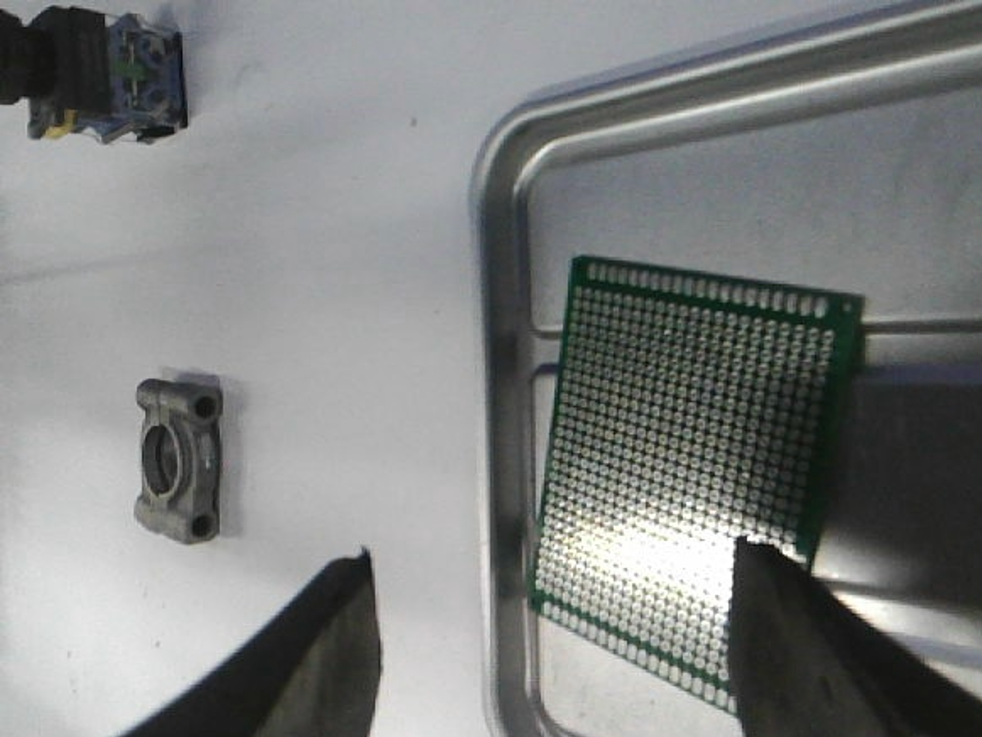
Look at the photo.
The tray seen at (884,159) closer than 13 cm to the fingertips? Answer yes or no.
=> yes
